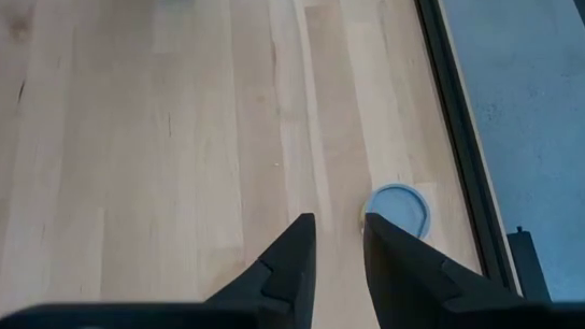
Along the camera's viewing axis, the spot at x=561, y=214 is 123.5 cm out.
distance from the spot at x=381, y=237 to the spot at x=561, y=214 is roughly 151.3 cm
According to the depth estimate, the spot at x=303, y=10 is 45.2 cm from the camera.
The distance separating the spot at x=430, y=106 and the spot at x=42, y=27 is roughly 47.9 cm.
